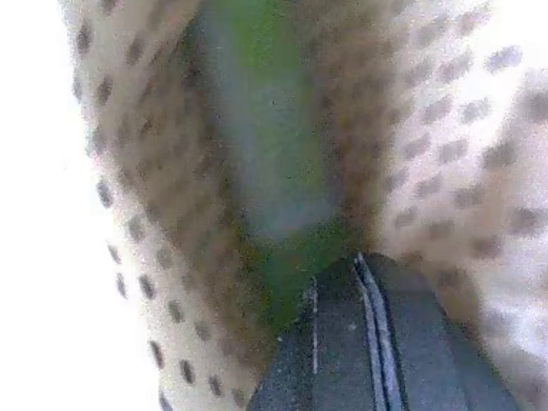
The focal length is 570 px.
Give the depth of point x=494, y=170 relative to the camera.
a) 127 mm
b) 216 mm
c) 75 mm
c
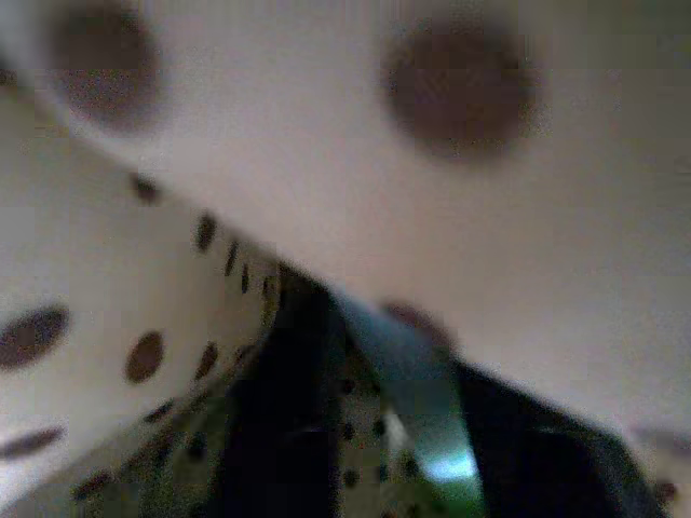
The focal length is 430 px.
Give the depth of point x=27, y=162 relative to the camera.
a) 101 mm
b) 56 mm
b
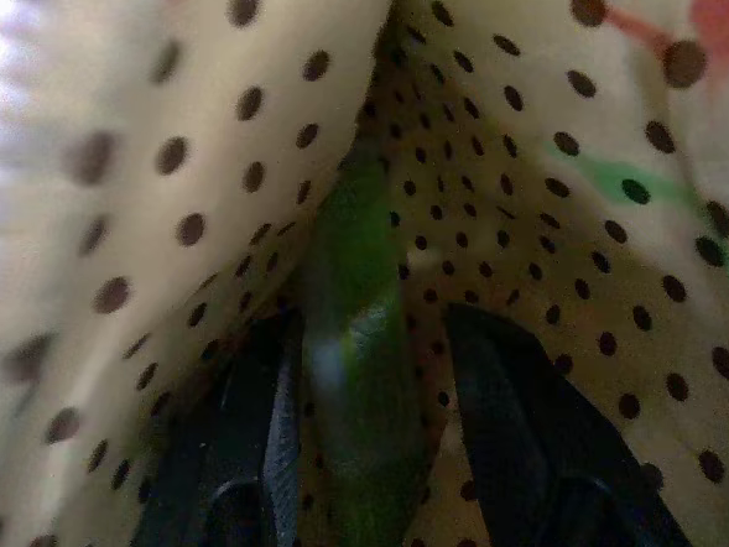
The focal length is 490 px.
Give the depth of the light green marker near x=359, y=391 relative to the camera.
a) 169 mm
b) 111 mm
b
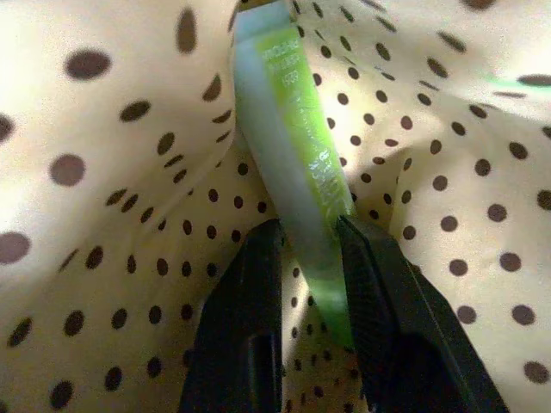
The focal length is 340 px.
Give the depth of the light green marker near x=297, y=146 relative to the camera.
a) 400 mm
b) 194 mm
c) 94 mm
c
